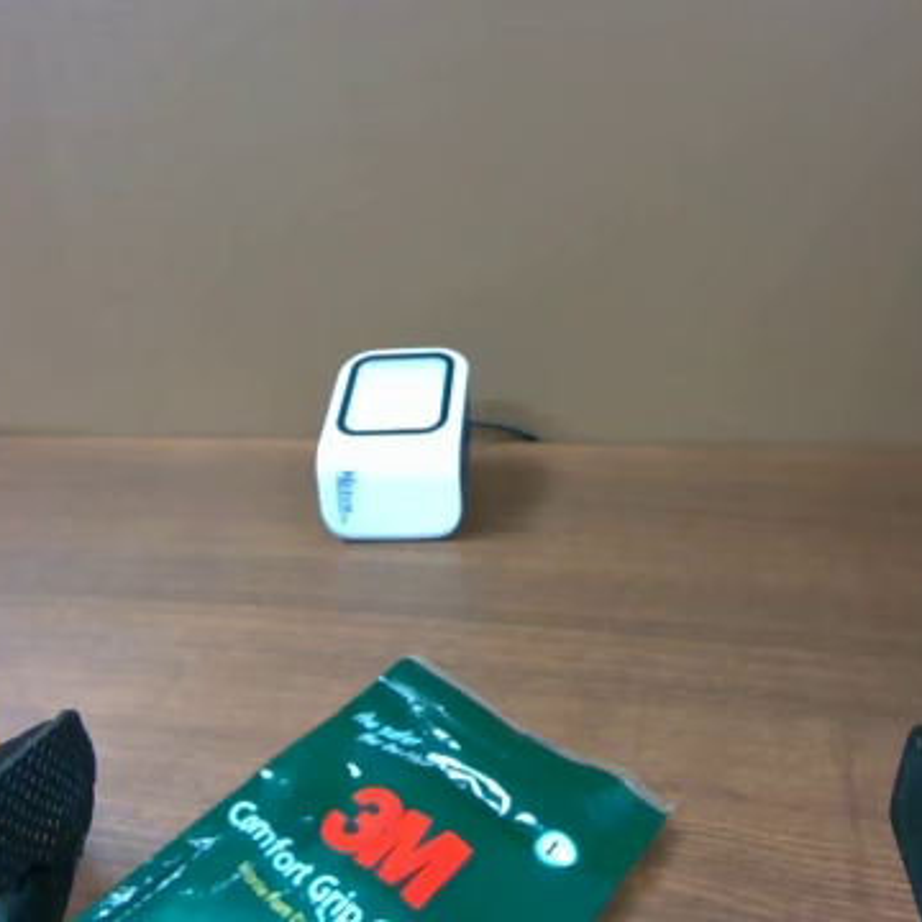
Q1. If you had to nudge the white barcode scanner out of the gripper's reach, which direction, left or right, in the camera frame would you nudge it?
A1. left

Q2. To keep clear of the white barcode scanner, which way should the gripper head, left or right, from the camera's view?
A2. right

